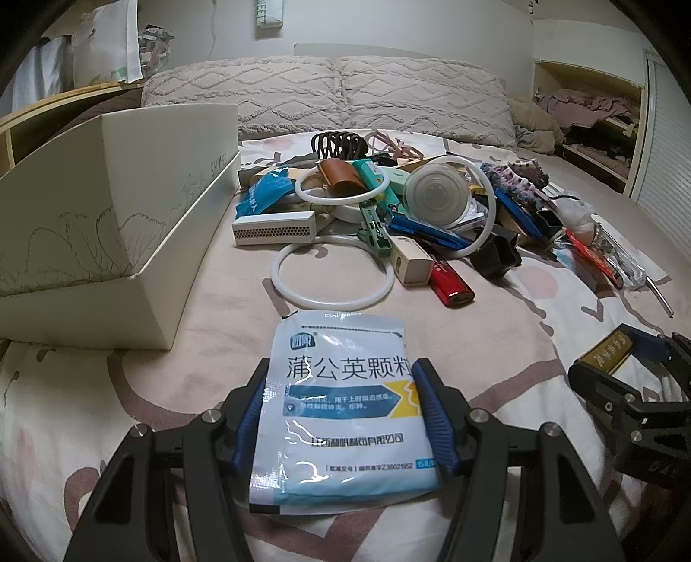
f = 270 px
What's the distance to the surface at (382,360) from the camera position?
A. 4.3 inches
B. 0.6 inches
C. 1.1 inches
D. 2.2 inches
A.
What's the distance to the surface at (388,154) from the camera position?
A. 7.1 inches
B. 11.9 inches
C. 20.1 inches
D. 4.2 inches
B.
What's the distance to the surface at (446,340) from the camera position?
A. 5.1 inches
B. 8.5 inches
A.
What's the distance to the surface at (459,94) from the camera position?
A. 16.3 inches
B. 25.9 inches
B.
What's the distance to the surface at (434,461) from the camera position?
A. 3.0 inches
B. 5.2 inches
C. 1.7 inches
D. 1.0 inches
A.
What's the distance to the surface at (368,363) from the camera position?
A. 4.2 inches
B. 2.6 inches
A.
